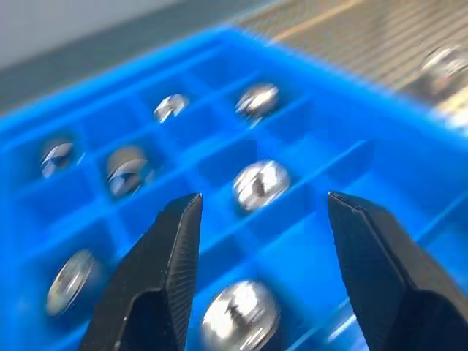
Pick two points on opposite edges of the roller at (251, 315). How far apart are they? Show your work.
True size: about 3.3 cm
Endpoints: (204, 315), (279, 315)
Size in pixels = 279 - 204 = 75 px
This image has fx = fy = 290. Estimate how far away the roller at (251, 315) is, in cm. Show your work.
Distance = focal length * true size / size in pixels = 290 * 3.3 / 75 = 12.8 cm
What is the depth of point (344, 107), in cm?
17.8
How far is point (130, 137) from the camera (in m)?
0.213
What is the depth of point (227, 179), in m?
0.198
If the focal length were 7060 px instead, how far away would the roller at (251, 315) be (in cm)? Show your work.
Distance = focal length * true size / size in pixels = 7060 * 3.3 / 75 = 310.6 cm
